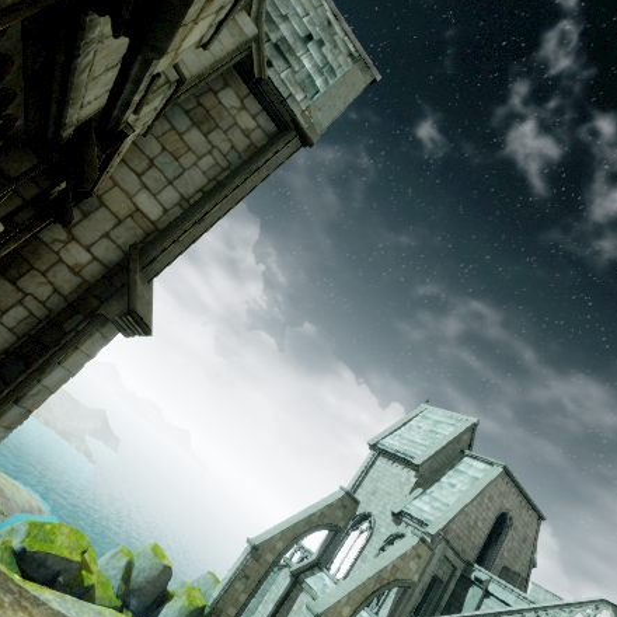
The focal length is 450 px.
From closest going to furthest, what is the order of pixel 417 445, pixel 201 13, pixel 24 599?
1. pixel 201 13
2. pixel 24 599
3. pixel 417 445

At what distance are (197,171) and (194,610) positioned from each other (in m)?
24.6

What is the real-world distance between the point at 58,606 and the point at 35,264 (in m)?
17.8

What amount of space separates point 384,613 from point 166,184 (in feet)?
81.9

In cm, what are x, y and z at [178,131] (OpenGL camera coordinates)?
(-266, 370, -930)

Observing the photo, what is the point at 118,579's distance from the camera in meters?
24.0

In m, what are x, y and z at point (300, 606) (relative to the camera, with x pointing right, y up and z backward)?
(-0.35, -17.55, -27.60)

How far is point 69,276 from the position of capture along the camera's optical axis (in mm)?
8421

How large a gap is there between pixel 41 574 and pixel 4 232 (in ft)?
64.6

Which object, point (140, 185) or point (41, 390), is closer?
point (41, 390)

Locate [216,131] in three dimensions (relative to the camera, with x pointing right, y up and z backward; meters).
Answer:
(-1.97, 3.89, -9.72)

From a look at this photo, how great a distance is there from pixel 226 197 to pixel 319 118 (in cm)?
361

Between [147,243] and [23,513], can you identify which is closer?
[147,243]

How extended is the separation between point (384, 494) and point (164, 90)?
97.5 ft

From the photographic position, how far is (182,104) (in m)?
9.33

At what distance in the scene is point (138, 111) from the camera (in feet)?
18.7

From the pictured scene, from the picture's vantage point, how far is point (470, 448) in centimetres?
3197

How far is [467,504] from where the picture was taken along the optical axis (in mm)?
26806

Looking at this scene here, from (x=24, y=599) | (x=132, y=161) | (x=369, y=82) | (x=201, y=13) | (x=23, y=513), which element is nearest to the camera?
(x=201, y=13)

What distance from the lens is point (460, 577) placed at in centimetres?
2659

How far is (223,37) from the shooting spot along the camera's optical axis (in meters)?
9.12

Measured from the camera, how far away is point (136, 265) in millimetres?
8710

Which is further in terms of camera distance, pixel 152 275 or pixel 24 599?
pixel 24 599
